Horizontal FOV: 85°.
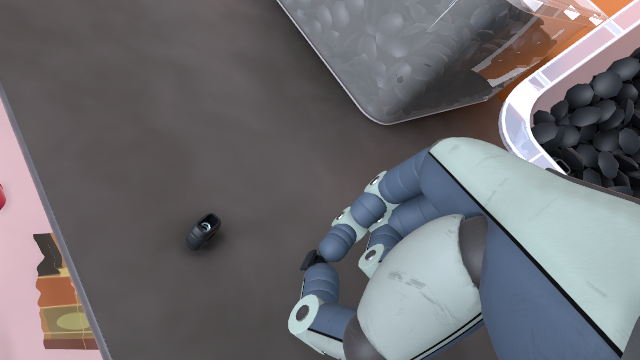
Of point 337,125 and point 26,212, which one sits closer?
point 337,125

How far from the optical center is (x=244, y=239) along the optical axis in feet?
0.607

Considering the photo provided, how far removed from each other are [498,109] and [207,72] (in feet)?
1.264

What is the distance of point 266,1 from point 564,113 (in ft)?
0.880

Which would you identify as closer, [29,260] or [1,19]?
[1,19]

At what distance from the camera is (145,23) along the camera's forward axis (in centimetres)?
24.1

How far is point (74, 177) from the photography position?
6.38 inches

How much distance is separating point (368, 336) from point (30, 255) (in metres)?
0.942

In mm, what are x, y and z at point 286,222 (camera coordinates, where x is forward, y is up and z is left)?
(204, -25, 19)

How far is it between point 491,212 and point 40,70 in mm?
222

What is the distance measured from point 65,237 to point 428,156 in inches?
5.84

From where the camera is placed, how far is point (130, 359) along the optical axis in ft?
0.440

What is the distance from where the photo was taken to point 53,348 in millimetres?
698

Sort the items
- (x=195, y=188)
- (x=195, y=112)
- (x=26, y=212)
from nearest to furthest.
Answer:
(x=195, y=188) → (x=195, y=112) → (x=26, y=212)

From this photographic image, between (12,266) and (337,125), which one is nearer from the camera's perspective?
(337,125)

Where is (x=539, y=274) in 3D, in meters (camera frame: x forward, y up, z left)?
(0.058, -0.016, -0.036)

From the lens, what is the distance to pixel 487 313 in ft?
0.224

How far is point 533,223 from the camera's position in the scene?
6.5 cm

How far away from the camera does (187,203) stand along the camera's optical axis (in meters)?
0.181

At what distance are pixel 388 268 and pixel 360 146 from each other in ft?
0.655

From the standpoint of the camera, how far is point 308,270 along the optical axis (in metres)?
0.134

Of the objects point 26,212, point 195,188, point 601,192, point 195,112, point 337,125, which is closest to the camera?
point 601,192

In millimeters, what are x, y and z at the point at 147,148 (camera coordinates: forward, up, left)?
(188, 17, 92)
